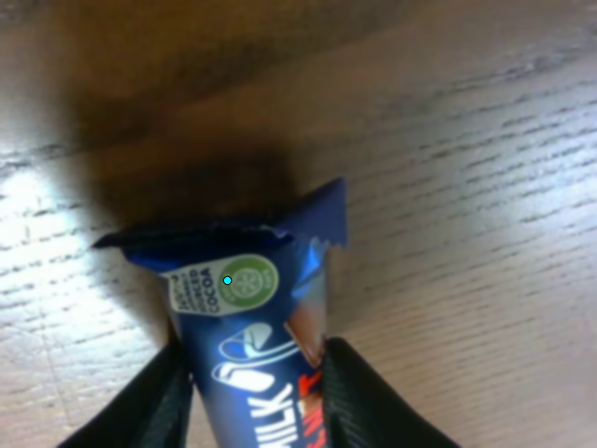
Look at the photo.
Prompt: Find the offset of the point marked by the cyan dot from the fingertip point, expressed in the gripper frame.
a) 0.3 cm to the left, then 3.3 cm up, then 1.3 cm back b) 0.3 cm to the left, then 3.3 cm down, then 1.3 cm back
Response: a

